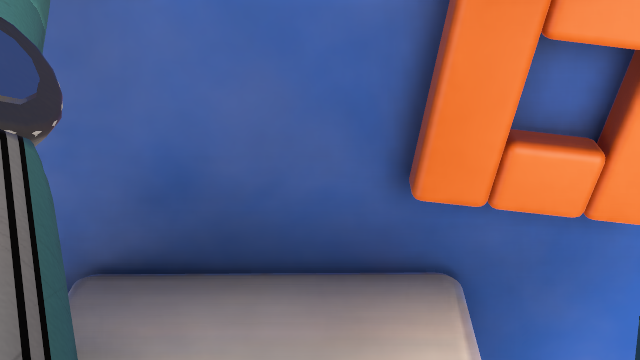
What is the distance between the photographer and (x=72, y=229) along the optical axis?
0.191 m

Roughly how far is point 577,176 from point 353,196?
2.48 inches

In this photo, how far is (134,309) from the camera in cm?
18.2

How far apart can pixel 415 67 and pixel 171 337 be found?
0.102 metres

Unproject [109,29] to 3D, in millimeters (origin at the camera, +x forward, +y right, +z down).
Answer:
(156, -55, -39)

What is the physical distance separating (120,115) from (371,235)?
0.084 meters

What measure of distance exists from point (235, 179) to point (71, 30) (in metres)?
0.060

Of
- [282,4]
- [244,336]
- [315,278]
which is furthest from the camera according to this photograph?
[315,278]

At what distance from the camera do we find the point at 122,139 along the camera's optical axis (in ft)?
0.568

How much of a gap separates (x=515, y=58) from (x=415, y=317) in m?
0.079

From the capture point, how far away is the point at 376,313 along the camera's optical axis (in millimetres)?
178

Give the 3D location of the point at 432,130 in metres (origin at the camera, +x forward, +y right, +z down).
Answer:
(0.157, 0.029, -0.013)

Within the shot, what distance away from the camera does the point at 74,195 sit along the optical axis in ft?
0.603

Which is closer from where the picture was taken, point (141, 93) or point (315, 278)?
point (141, 93)

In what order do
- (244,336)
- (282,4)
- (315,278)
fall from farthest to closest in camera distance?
1. (315,278)
2. (244,336)
3. (282,4)

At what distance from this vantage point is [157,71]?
0.531 feet

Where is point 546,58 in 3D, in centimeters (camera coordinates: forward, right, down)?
(15.7, 6.0, -3.2)

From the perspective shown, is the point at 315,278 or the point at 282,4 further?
the point at 315,278

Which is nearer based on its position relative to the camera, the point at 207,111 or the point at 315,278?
the point at 207,111

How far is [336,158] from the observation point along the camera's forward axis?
0.574 ft

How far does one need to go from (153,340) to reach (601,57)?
14.5cm

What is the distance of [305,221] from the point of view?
7.36 inches

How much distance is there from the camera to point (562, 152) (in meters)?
0.159
